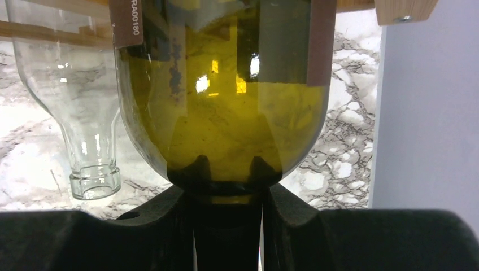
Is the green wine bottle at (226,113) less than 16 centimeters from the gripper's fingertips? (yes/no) Yes.
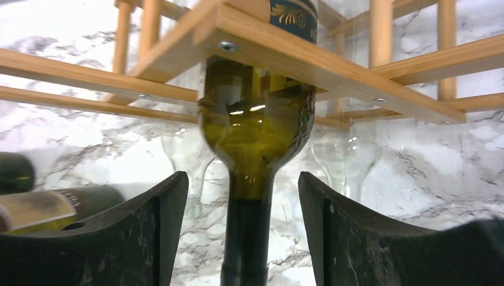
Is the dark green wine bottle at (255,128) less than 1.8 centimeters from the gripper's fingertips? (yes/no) No.
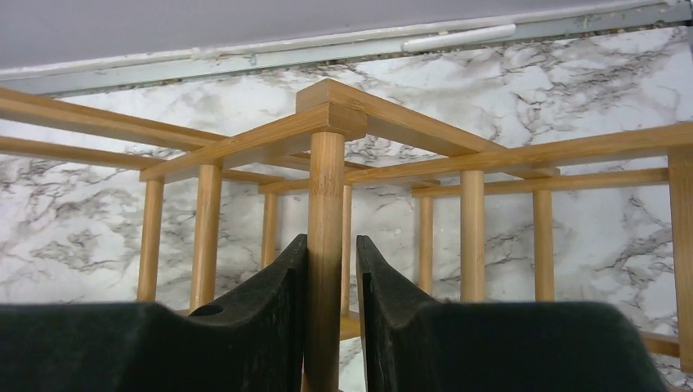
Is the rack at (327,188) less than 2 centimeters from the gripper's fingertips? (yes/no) No.
